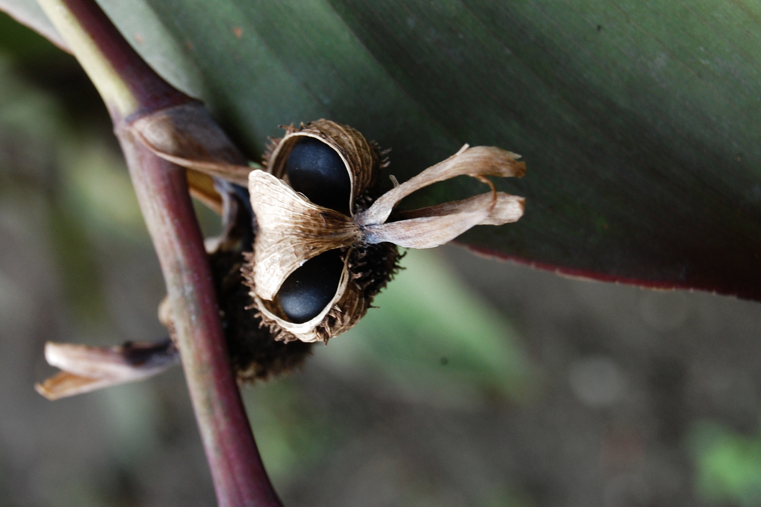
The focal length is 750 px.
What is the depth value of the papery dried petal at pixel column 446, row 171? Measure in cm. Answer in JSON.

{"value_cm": 5.6}

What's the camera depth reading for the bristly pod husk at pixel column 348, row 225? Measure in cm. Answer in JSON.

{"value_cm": 6.1}

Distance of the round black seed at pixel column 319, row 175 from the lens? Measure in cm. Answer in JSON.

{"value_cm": 6.3}

